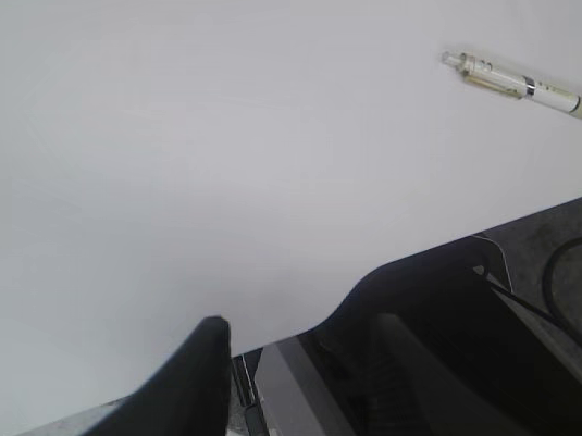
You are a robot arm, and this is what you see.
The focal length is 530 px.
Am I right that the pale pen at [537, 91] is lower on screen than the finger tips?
No.
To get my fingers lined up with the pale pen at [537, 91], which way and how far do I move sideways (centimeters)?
Right by 15 centimeters.
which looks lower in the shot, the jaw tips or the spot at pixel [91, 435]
The spot at pixel [91, 435].
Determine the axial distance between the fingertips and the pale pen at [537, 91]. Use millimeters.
About 251 millimeters.
